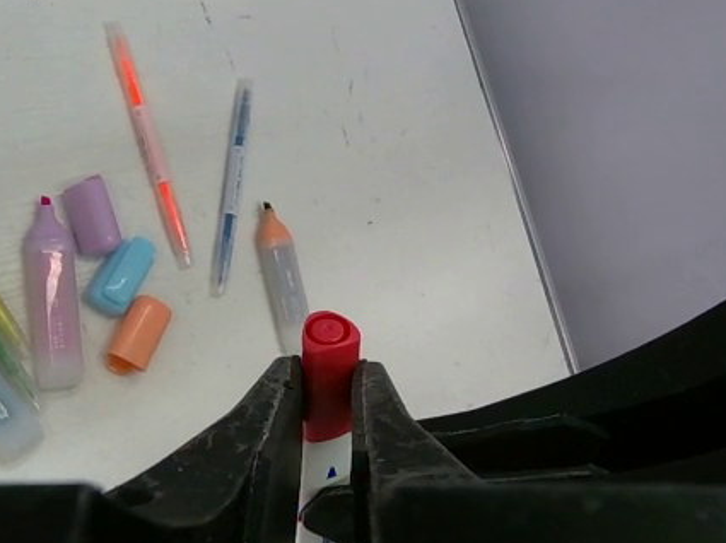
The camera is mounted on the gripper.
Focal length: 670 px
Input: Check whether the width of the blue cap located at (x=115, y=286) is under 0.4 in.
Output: no
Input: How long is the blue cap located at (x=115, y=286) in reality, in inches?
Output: 1.9 in
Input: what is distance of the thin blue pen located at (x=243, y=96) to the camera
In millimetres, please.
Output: 461 mm
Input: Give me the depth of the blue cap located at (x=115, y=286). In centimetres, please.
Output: 37.1 cm
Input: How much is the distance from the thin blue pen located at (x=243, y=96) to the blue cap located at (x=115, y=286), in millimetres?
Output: 170 mm
